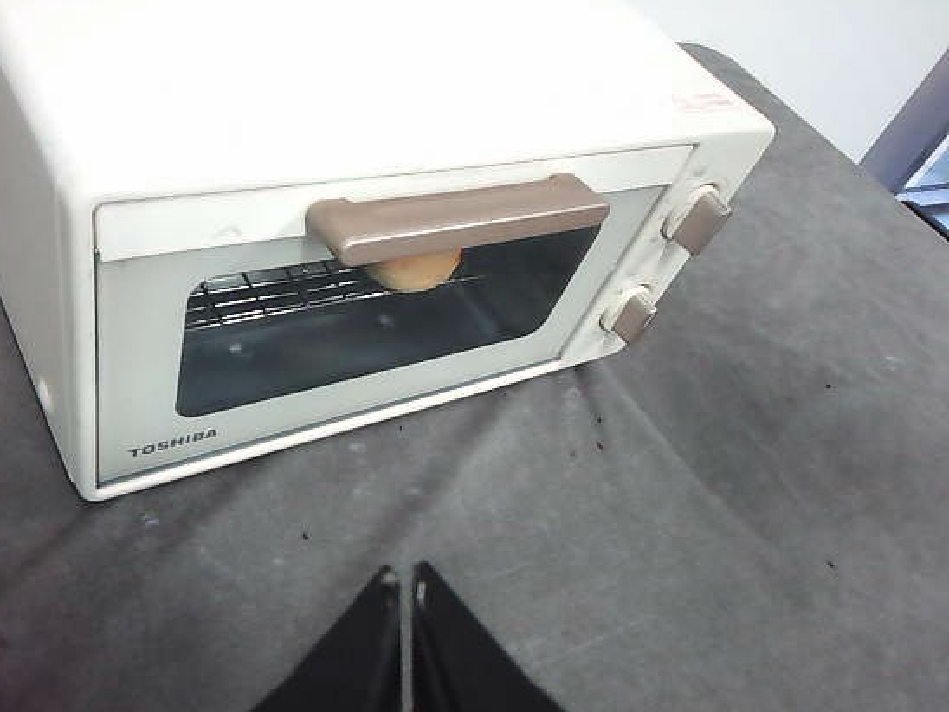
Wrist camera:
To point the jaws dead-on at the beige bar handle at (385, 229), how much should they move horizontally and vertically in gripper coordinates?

left by 0.3 inches; up by 1.2 inches

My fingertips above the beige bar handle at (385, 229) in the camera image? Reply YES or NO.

NO

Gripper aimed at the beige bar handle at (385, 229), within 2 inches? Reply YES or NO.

YES

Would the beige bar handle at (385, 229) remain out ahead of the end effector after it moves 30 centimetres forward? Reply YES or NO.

NO

